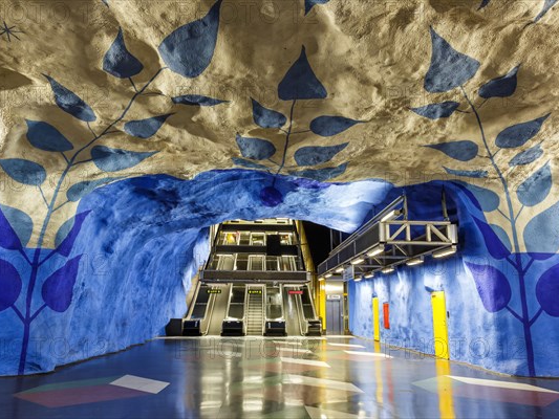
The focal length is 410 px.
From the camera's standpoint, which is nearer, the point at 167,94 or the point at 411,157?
the point at 167,94

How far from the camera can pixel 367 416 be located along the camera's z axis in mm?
4723

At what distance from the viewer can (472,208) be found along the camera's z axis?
9079 mm

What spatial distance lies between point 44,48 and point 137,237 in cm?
840

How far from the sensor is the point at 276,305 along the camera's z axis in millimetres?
23968

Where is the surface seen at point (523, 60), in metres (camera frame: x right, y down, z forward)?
(3.22, -1.97, 5.41)

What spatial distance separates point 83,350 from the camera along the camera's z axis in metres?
10.8

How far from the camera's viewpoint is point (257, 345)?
15419 mm

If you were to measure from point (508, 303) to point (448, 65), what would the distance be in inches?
212

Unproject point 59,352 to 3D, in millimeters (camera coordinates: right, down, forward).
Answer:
(-4814, 3129, 8935)

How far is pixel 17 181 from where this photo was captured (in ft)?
25.1

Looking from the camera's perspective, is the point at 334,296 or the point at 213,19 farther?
the point at 334,296

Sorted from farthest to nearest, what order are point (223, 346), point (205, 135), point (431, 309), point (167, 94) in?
1. point (223, 346)
2. point (431, 309)
3. point (205, 135)
4. point (167, 94)

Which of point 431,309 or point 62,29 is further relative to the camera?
point 431,309

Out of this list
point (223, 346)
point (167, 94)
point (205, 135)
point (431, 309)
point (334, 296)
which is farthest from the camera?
point (334, 296)

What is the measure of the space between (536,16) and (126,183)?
8329 mm

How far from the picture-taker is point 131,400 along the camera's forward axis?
221 inches

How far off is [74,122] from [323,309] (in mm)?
22032

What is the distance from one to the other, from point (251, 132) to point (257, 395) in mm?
4196

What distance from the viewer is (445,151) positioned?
25.2ft

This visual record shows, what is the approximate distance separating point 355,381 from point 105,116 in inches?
241

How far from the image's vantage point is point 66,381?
23.5ft

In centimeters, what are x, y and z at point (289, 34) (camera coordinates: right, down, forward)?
(13, -214, 498)
